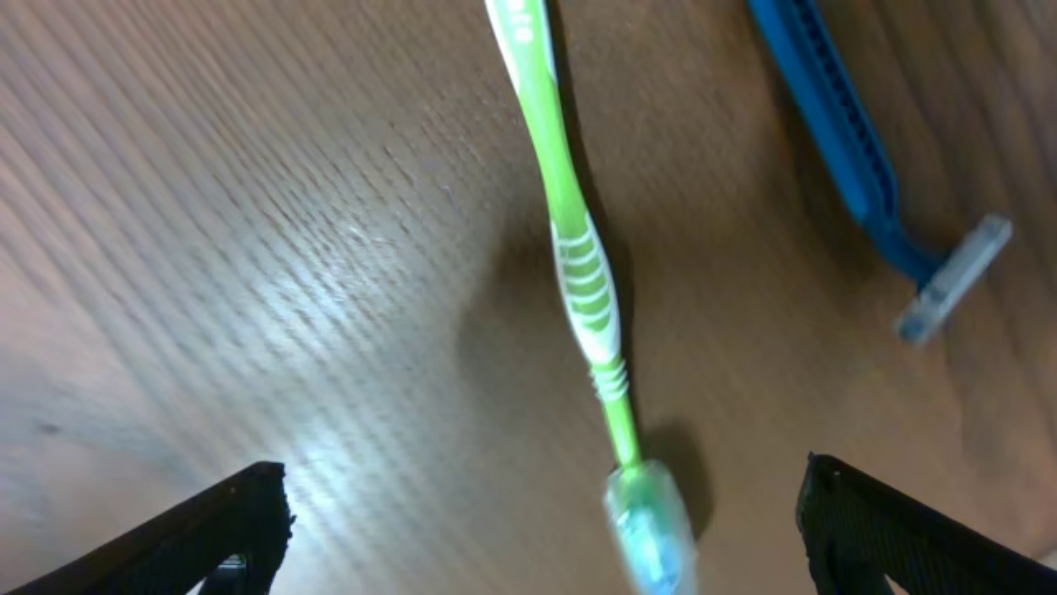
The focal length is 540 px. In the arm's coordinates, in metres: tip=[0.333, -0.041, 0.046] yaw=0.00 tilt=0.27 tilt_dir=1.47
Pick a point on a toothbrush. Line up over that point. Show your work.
Toothbrush: at (644, 504)
Where the gripper would land: (523, 379)
Offset right in the picture ~ 0.034 m
Offset up in the picture ~ -0.032 m
Picture right, in the arm's axes = (cos(yaw), sin(yaw)) = (cos(0.00), sin(0.00)) = (1.000, 0.000)
Picture up, in the arm's axes = (-sin(yaw), cos(yaw)) = (0.000, 1.000)
Move = offset right * picture right + offset up * picture up = 0.034 * (1.000, 0.000) + (-0.032) * (0.000, 1.000) = (0.034, -0.032) m
New position = tip + move = (0.333, -0.041) + (0.034, -0.032) = (0.367, -0.073) m
Length of the move = sqrt(0.034**2 + (-0.032)**2) = 0.047 m
Already lined up (within 0.02 m)? 0.047 >= 0.02, so no
